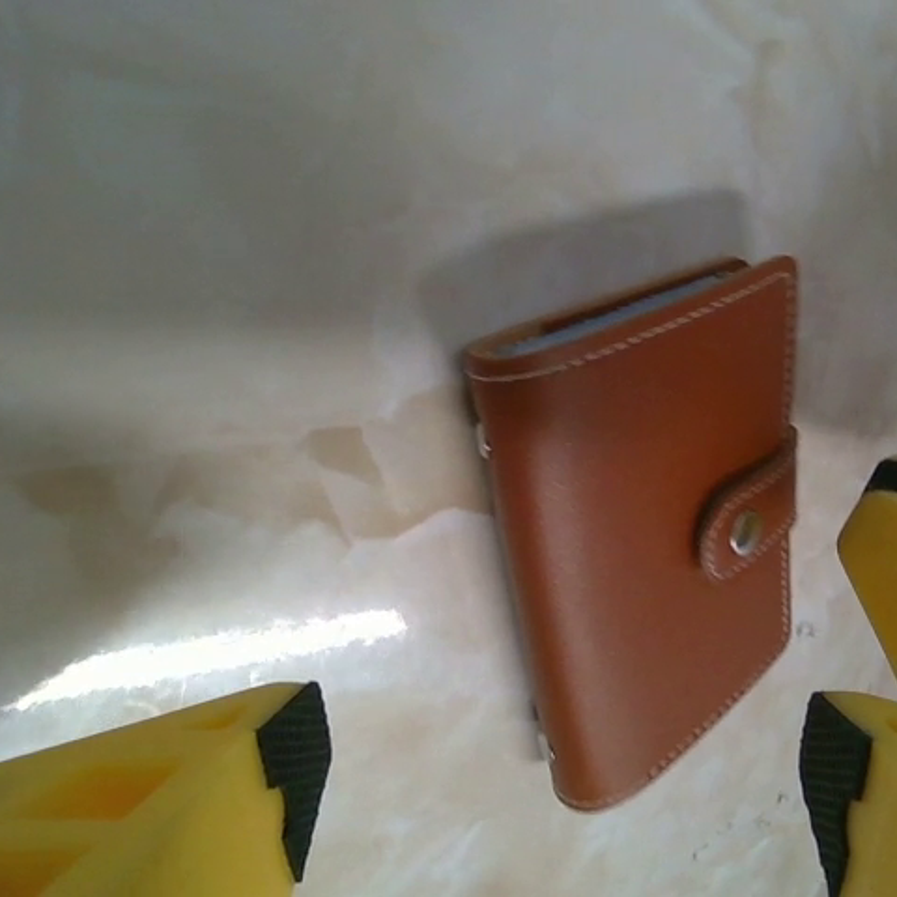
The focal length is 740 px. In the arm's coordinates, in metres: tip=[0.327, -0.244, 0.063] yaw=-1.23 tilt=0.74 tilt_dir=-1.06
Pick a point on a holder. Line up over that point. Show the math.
Holder: at (638, 542)
Going straight down, the gripper lands at: (379, 583)
Error right in the picture ≈ 0.043 m
Error up in the picture ≈ 0.002 m
Picture right, in the arm's axes = (cos(yaw), sin(yaw)) = (cos(-1.23), sin(-1.23)) = (0.334, -0.942)
Picture up, in the arm's axes = (-sin(yaw), cos(yaw)) = (0.942, 0.334)
Move = error right × picture right + error up × picture up = 0.043 × (0.334, -0.942) + 0.002 × (0.942, 0.334) = (0.016, -0.040) m
Target = tip + move = (0.327, -0.244) + (0.016, -0.040) = (0.343, -0.284) m
Length of the move = √(0.016² + (-0.040)²) = 0.043 m
Lined up before moving (within 0.02 m)? 0.043 ≥ 0.02, so no
